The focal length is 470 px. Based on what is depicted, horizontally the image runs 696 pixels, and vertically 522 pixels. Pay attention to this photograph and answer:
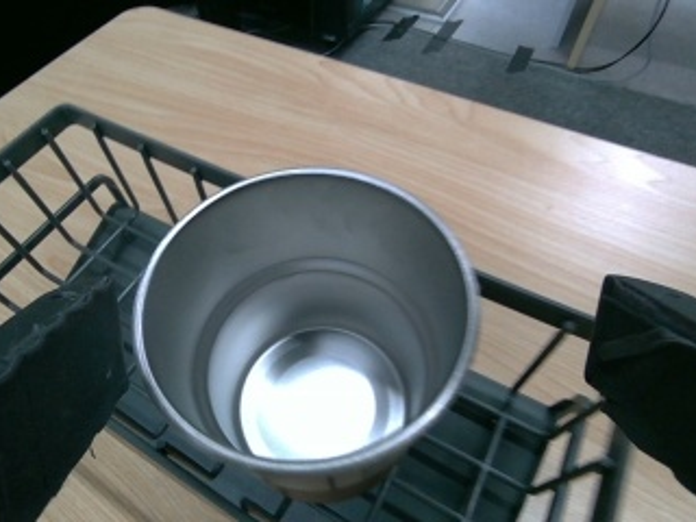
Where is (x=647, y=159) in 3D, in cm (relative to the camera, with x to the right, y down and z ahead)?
(18.8, -6.4, 31.0)

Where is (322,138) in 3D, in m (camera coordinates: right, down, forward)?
(-0.018, -0.085, 0.326)

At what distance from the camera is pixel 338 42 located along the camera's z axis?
1401mm

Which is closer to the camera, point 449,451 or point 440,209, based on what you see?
point 449,451

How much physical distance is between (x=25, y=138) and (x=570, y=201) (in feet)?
0.936

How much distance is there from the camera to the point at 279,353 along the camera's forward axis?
0.167 m

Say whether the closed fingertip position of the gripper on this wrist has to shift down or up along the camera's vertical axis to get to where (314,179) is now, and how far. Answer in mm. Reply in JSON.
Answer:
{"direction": "up", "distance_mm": 29}

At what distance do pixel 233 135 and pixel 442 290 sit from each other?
0.825 feet

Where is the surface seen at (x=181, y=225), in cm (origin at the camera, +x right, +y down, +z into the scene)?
(-4.3, -0.9, 12.0)

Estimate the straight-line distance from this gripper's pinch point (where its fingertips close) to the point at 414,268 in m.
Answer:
0.027

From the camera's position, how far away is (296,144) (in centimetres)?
32.3

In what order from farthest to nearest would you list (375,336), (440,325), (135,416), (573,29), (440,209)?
1. (573,29)
2. (440,209)
3. (135,416)
4. (375,336)
5. (440,325)

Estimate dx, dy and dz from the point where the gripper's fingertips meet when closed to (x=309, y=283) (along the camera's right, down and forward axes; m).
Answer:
(-0.014, 0.001, 0.046)

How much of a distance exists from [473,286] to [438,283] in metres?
0.019

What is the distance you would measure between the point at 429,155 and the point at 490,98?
1.121 metres

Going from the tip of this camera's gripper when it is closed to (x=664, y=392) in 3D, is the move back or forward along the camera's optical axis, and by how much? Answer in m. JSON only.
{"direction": "back", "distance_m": 0.040}

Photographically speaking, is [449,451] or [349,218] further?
[449,451]

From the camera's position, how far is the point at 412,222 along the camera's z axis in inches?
4.94

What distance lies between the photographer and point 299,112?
34.3 cm

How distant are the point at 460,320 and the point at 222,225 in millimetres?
69

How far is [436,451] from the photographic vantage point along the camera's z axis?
7.08 inches

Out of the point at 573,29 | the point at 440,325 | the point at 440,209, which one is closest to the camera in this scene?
the point at 440,325

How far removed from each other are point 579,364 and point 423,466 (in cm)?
10.4

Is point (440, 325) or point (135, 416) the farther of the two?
point (135, 416)

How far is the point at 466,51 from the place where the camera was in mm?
1450

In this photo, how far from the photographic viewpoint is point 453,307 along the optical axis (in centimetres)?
11.7

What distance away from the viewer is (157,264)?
116mm
